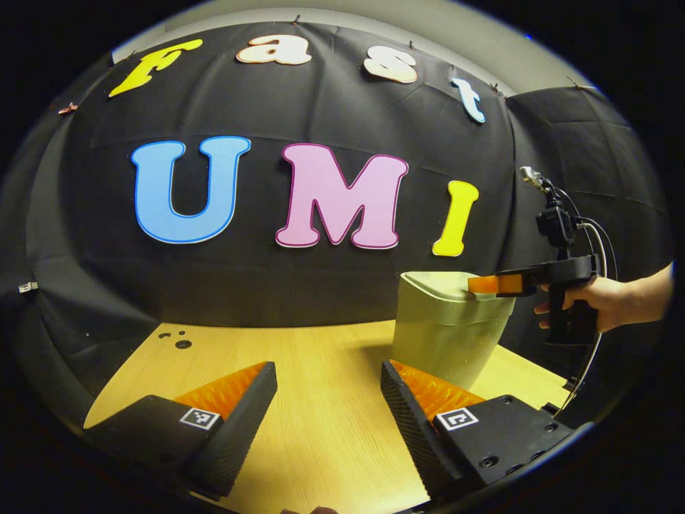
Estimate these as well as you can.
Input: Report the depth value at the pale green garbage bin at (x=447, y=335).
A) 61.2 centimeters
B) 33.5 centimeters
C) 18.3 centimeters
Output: B) 33.5 centimeters
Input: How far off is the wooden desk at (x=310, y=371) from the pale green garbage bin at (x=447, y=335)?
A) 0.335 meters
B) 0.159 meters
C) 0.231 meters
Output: A) 0.335 meters
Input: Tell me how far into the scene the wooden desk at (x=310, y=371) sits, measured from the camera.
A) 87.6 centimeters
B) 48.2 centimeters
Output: B) 48.2 centimeters
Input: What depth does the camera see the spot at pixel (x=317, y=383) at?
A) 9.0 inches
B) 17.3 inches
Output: B) 17.3 inches
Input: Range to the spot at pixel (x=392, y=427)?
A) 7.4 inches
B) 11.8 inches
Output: B) 11.8 inches
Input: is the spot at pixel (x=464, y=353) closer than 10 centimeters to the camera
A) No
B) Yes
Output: A) No
